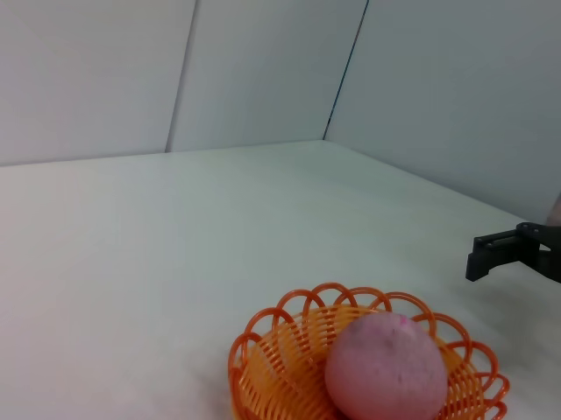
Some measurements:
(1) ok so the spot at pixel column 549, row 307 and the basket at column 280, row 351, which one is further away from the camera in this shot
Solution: the spot at pixel column 549, row 307
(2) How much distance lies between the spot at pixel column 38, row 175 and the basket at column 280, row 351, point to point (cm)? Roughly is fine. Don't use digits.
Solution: thirty centimetres
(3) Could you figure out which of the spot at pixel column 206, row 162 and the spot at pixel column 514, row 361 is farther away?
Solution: the spot at pixel column 206, row 162
